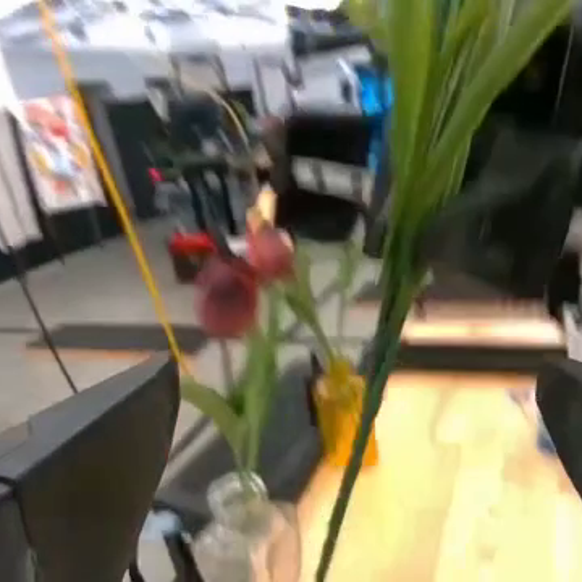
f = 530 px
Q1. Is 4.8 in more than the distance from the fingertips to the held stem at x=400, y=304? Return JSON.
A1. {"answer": true}

